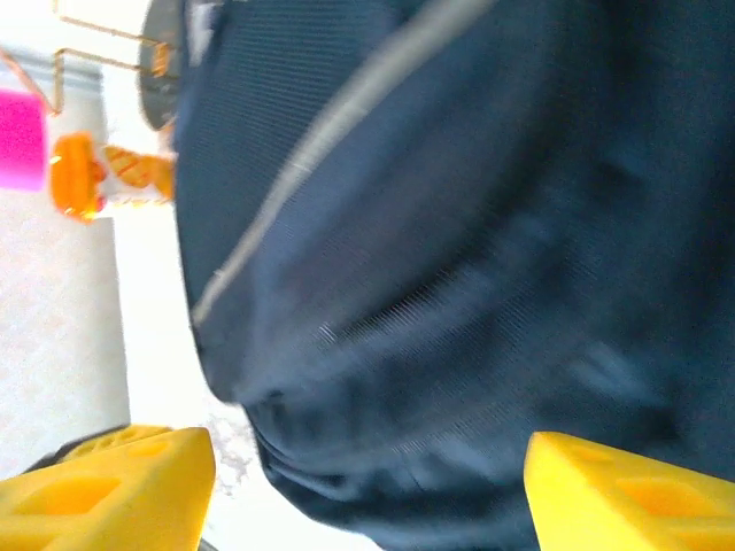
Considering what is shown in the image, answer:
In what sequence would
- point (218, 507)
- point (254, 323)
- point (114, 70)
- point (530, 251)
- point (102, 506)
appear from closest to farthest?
point (102, 506), point (530, 251), point (254, 323), point (218, 507), point (114, 70)

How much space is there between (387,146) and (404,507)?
0.126 metres

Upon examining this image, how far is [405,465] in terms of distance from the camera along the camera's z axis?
15.6 centimetres

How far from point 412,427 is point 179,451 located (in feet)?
0.276

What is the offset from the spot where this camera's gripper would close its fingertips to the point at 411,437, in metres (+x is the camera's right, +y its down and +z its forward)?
(0.014, 0.016, 0.054)

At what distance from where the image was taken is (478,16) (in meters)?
0.109

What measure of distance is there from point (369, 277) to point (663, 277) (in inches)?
3.10

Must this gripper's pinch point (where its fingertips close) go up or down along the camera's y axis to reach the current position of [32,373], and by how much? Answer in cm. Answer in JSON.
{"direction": "down", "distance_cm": 10.7}

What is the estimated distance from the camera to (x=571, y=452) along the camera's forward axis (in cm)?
7.8

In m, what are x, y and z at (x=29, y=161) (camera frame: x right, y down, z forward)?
(-0.285, -0.099, 0.377)

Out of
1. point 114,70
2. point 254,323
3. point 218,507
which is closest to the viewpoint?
point 254,323

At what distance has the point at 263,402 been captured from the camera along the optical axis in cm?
21.3

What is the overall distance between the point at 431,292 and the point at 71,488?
0.094 m

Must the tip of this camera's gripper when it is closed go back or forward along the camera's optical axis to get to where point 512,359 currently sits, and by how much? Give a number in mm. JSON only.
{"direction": "forward", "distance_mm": 30}

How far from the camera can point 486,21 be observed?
10.7cm

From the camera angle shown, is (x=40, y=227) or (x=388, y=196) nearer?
(x=388, y=196)

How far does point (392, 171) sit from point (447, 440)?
0.083 meters

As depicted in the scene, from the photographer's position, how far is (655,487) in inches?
2.75

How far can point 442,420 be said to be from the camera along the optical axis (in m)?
0.138

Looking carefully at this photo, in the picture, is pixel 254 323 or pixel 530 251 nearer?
pixel 530 251

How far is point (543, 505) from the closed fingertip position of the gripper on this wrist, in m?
0.034

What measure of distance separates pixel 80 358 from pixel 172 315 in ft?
0.940

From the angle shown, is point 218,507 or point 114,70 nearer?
point 218,507

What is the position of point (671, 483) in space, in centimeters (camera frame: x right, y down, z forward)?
(4.7, 3.2, 6.9)

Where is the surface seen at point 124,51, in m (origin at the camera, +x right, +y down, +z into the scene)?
(-0.347, -0.326, 0.639)

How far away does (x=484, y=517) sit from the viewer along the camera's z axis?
13.9 cm

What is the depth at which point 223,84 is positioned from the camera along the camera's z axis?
211 mm
